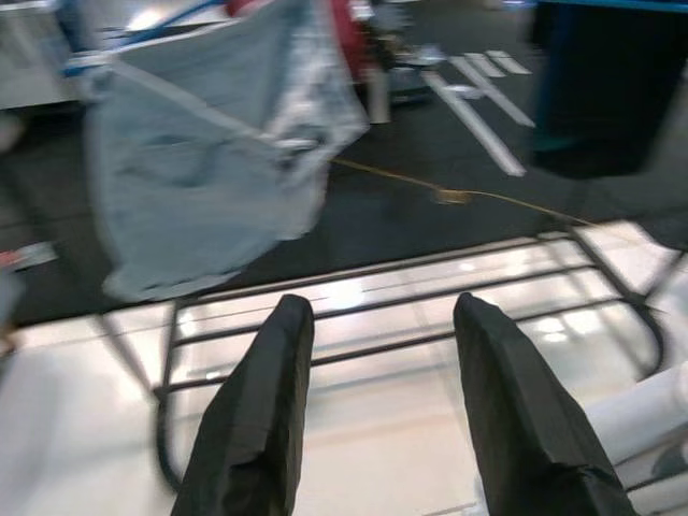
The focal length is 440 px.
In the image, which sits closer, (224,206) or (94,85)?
(94,85)

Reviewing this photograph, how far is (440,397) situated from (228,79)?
71.3 centimetres

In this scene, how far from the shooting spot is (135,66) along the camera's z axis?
0.355 meters

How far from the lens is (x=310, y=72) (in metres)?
0.478

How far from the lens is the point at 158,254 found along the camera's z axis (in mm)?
457

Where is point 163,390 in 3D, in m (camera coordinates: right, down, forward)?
(-0.333, 0.235, 0.782)

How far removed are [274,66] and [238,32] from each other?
0.073 metres

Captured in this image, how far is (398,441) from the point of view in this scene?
32.66 inches

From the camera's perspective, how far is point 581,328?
1003 mm

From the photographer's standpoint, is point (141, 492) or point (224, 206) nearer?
point (224, 206)

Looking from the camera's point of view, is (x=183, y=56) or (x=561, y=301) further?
(x=561, y=301)

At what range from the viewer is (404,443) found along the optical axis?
0.826 m

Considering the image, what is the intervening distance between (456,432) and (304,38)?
2.356ft

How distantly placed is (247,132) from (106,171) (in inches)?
4.97

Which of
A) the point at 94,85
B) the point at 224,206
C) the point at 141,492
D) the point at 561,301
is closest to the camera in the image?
the point at 94,85

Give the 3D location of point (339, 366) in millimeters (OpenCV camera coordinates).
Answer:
(-26, 231, 954)

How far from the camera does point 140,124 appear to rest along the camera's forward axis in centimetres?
36.1

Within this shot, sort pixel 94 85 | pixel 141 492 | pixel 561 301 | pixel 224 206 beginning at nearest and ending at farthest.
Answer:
pixel 94 85 < pixel 224 206 < pixel 141 492 < pixel 561 301

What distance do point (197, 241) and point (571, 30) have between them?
0.453 m

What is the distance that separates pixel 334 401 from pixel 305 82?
63.5 cm

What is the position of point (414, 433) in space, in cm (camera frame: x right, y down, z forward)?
(12.0, 33.2, 83.9)

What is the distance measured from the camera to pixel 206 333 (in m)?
1.015

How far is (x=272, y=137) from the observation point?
499 mm
